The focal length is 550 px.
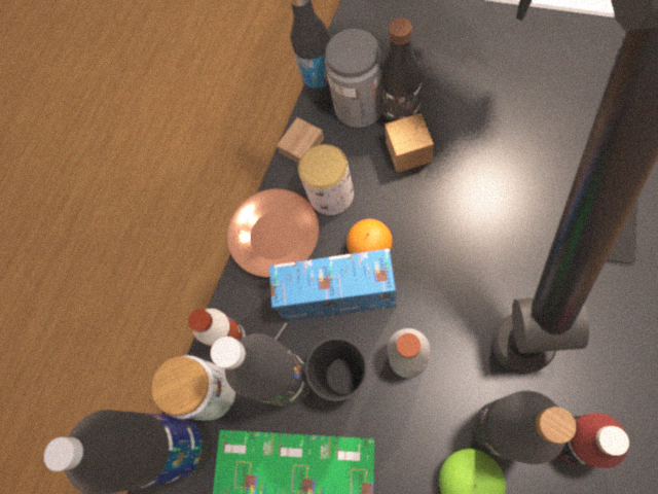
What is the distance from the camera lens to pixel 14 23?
2.352 m

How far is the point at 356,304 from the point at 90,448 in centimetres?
39.0

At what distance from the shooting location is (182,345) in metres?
1.792

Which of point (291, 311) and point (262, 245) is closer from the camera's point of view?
point (291, 311)

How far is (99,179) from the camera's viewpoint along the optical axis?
204.0 centimetres

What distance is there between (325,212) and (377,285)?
19.2 cm

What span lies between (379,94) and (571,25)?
0.376 metres

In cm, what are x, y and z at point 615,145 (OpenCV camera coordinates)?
(19.8, -7.0, 38.0)

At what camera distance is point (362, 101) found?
2.859 ft

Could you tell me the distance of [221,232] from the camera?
6.250 feet

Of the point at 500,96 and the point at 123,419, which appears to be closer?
the point at 123,419

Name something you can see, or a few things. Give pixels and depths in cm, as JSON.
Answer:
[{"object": "box", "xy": [333, 285], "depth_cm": 75.8}, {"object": "bottle", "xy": [262, 369], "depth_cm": 61.0}, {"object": "can", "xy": [326, 179], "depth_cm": 80.3}]

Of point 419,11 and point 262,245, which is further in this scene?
point 419,11

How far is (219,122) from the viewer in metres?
2.051

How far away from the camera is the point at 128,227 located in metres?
1.959

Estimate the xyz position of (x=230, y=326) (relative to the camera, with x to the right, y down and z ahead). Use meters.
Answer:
(-0.141, 0.114, 0.786)

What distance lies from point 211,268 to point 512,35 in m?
1.236

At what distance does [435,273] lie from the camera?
2.785ft
